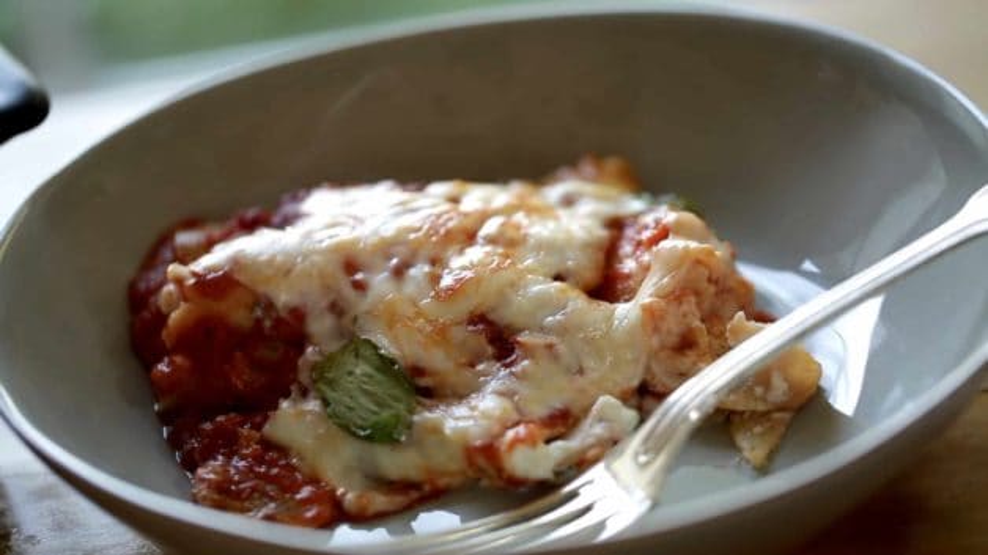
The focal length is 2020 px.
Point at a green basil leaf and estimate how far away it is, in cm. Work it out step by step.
Location: (365, 392)
Edges: (329, 354), (406, 434)
Size in the image = √((406 − 329)² + (434 − 354)²) = 111 px
True size ≈ 2.2 cm
Distance = focal length × true size ÷ size in the image = 2020 × 2.2 ÷ 111 = 40.0 cm
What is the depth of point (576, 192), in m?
0.454
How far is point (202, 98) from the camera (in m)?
0.469
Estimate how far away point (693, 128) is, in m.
0.478
